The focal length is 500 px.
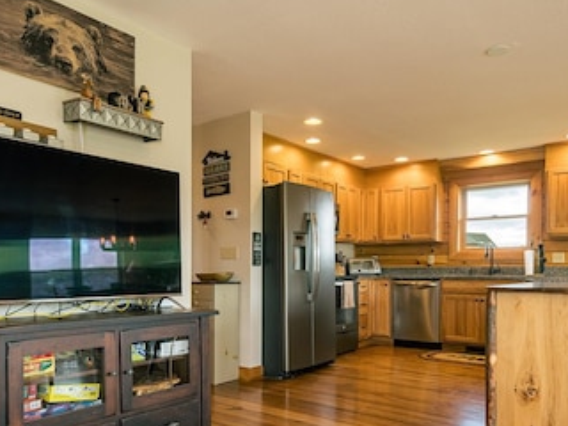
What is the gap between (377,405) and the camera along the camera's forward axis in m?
3.68

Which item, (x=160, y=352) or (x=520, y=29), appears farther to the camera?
(x=520, y=29)

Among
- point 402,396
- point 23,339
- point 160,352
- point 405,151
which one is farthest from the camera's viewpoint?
point 405,151

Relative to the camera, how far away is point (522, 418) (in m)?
2.86

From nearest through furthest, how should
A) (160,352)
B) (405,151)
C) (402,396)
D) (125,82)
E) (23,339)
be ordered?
(23,339), (160,352), (125,82), (402,396), (405,151)

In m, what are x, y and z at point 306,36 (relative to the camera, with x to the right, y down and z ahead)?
(0.13, -1.12, 3.39)

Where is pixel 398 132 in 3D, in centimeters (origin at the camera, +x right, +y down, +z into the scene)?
(123, -85, 572)

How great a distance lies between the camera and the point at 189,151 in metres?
3.44

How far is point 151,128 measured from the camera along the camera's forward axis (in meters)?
3.02

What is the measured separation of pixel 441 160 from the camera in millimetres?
7226

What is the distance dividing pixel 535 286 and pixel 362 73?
2.01 metres

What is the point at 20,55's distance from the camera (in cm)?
254

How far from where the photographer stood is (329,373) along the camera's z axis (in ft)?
15.9

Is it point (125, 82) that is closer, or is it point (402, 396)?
point (125, 82)

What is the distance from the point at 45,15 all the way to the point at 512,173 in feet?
19.6

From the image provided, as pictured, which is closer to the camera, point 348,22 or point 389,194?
point 348,22

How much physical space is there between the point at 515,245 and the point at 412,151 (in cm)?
184

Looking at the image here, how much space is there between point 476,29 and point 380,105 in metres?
1.48

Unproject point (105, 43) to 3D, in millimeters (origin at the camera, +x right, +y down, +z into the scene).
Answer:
(-1063, -985, 2992)

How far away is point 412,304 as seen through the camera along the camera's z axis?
21.9 feet

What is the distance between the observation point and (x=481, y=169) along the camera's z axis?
7.04 m

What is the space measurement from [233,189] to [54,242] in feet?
8.72

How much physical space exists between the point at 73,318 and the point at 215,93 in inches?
105
